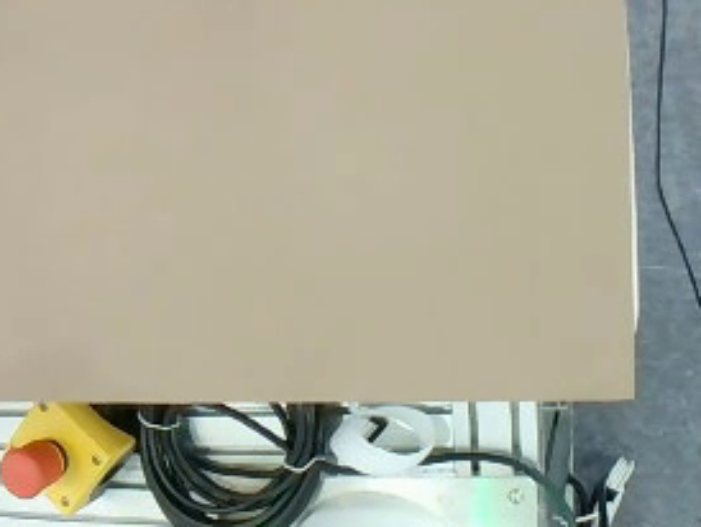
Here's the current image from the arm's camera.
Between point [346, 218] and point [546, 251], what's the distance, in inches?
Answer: about 4.2 inches
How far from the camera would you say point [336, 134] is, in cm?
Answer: about 48.8 centimeters
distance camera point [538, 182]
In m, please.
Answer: about 0.464 meters
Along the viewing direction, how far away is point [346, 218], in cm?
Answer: about 49.2 centimeters
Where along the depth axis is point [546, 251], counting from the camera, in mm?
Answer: about 467 millimeters
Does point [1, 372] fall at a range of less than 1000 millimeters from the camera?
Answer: yes
